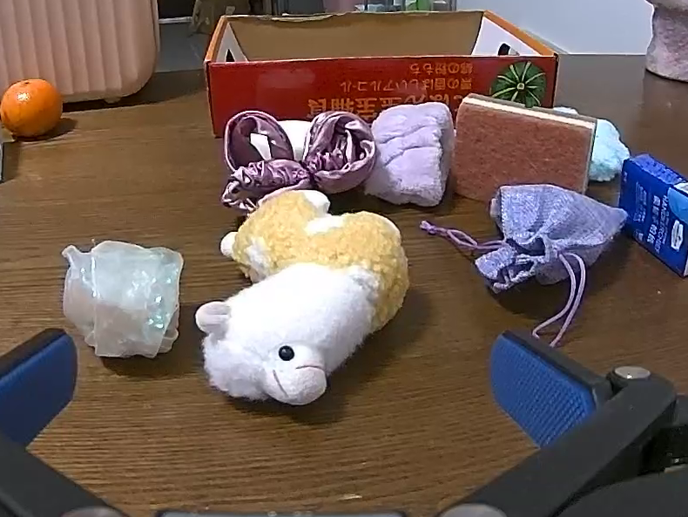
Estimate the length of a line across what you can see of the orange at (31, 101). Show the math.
Real span ≈ 5.8 cm
Edges: (31, 79), (31, 137)
Span in the image = 137 − 79 = 58 px
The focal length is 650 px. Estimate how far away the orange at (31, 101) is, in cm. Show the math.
Depth = focal length × real span / span in the image = 650 × 5.8 / 58 = 65.0 cm
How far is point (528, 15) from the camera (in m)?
1.700
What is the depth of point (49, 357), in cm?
12.4
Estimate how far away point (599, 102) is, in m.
0.673
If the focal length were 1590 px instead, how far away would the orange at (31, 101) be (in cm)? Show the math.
Depth = focal length × real span / span in the image = 1590 × 5.8 / 58 = 159.0 cm
